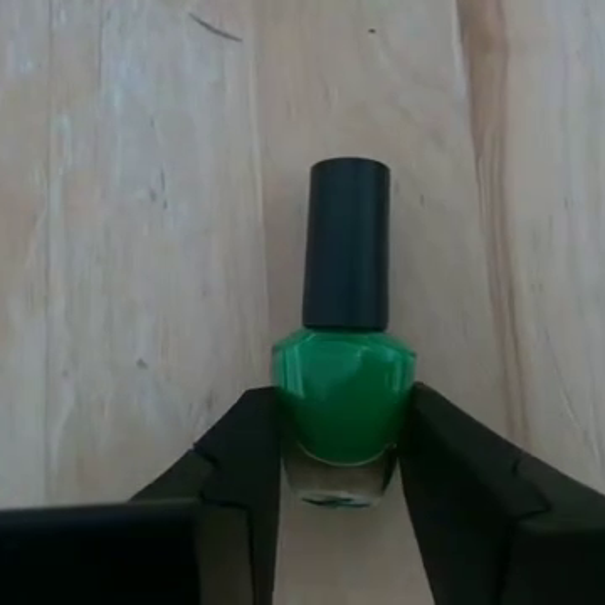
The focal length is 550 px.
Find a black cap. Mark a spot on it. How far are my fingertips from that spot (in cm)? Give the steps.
Where the fingertips would meet: at (344, 403), depth ≈ 11.0 cm
Black cap: at (347, 244), depth ≈ 8.8 cm
Forward = object depth - fingertip depth = 8.8 - 11.0 = -2.2 cm
Right of the fingertips ≈ -0.2 cm
Down from the fingertips ≈ -2.9 cm
Straight-line distance = √(forward² + right² + down²) = √((-2.2)² + (-0.2)² + (-2.9)²) = 3.6 cm
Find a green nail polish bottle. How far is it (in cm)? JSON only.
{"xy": [336, 390], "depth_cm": 8.5}
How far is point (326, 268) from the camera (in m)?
0.09
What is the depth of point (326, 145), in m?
0.09
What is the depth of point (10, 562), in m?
0.04
